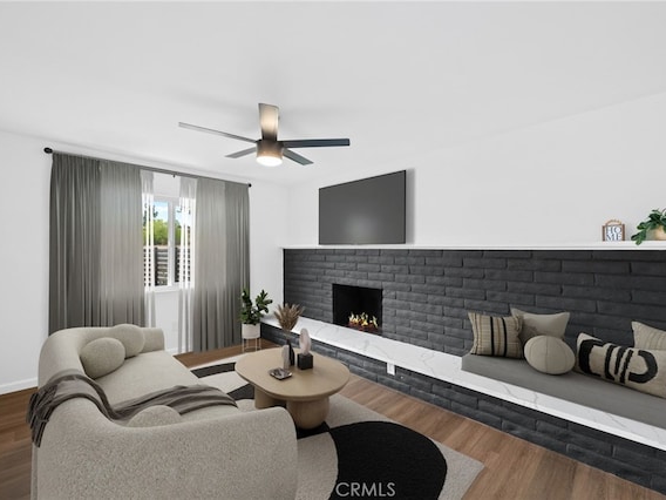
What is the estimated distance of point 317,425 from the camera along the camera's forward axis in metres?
2.39

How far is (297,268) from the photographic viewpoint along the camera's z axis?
5.04 metres

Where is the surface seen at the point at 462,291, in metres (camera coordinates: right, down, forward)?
(1.32, 0.42, 3.14)

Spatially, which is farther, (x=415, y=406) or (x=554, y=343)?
(x=415, y=406)

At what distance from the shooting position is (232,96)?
2215 millimetres

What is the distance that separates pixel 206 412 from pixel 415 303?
2420 millimetres

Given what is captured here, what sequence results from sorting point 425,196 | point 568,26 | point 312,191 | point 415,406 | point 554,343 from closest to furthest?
point 568,26
point 554,343
point 415,406
point 425,196
point 312,191

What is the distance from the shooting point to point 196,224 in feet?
13.7

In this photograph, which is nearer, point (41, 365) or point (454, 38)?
point (454, 38)

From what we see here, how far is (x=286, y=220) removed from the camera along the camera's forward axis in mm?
5266

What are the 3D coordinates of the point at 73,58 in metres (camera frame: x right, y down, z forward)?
(-1.48, -1.10, 1.82)

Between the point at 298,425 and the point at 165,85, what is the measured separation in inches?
101

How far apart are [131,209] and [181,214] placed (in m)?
0.58

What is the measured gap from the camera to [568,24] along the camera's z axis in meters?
1.48

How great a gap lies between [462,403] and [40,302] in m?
4.13

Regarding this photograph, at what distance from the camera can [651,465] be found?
1757mm

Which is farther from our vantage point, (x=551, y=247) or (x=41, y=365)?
(x=551, y=247)

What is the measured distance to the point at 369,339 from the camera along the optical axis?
3.71 m

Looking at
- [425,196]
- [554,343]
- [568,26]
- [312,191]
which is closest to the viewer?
[568,26]

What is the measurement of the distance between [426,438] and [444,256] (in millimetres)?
1728

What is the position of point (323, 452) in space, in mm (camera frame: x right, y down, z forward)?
(-64, 1366, 2110)

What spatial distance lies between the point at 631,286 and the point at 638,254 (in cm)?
24

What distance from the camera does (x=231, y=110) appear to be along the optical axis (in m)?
2.43
